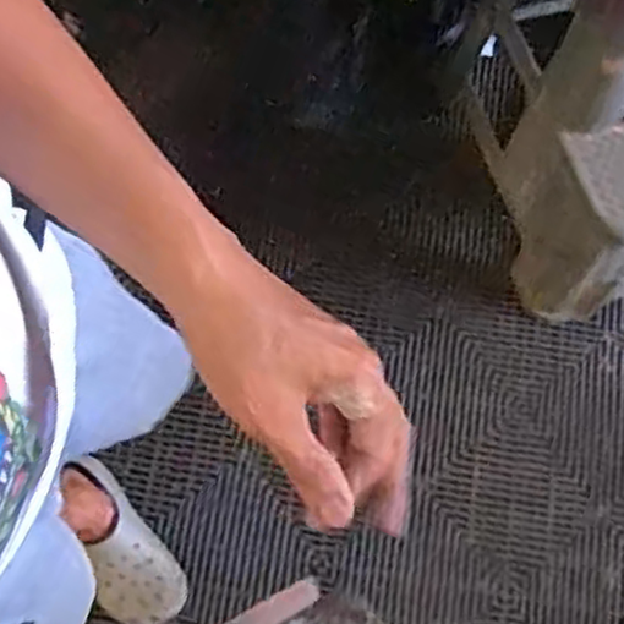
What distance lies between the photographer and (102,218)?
428mm

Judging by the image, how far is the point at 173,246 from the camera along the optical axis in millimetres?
424

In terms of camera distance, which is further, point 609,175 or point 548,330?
point 548,330

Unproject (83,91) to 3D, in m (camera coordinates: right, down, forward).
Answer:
(-0.109, -0.105, 0.421)

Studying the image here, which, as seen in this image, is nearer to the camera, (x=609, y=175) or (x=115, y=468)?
(x=609, y=175)

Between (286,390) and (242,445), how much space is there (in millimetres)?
1030

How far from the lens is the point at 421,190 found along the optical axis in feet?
5.012

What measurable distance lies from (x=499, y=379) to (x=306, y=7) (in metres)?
0.694

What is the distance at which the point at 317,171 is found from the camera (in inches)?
61.85

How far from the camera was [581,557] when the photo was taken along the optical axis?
1415 millimetres

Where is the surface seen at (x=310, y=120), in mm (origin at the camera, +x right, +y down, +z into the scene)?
(-3, -334, 1543)

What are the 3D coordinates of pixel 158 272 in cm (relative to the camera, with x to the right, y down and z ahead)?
(-7.4, -1.9, 43.1)

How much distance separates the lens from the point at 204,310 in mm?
428

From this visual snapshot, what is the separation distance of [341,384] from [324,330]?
2.7cm

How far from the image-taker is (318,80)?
151.1 centimetres

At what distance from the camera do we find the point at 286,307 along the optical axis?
0.441 meters

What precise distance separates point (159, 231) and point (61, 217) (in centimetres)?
5.3

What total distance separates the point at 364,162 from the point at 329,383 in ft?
3.780

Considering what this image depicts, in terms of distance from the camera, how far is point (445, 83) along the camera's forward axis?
145.1cm

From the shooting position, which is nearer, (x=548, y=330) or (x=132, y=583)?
(x=132, y=583)

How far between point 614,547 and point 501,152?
63.8 centimetres
